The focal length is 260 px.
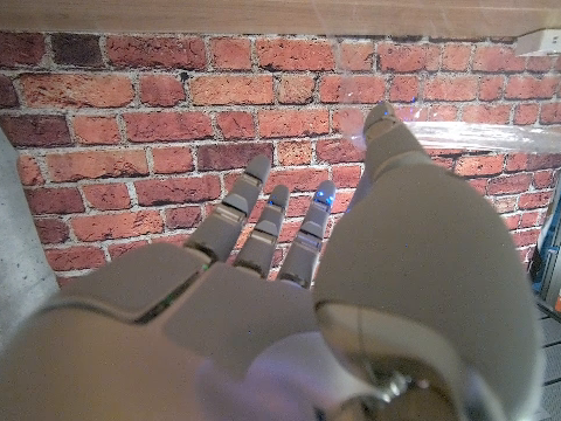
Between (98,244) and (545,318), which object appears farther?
(545,318)

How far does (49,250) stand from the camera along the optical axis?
0.684m

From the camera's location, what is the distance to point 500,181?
78.6cm

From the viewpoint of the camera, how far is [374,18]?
500mm

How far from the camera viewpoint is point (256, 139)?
660 mm

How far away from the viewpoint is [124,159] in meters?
0.641

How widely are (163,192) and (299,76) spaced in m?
0.418

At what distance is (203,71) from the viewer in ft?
2.006

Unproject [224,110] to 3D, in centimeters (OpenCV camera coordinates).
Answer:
(-12.4, -21.5, 63.6)

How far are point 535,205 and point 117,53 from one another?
1.309 m

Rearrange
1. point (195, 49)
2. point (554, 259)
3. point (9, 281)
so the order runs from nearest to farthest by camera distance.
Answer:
1. point (195, 49)
2. point (9, 281)
3. point (554, 259)

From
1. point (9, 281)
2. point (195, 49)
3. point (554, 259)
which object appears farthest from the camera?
point (554, 259)

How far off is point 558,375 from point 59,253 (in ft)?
7.797

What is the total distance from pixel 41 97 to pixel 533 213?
1.440 metres

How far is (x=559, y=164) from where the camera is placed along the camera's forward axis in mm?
795

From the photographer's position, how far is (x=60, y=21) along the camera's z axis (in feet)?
1.708

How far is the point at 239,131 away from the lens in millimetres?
650

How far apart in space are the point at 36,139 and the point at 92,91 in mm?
148

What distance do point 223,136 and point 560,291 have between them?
2.444m

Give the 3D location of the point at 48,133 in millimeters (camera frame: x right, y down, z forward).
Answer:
(-475, -146, 611)

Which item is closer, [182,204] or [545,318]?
[182,204]

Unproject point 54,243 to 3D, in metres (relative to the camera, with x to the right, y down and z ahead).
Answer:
(-0.523, 0.074, 0.680)

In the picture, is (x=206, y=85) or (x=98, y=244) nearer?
(x=206, y=85)
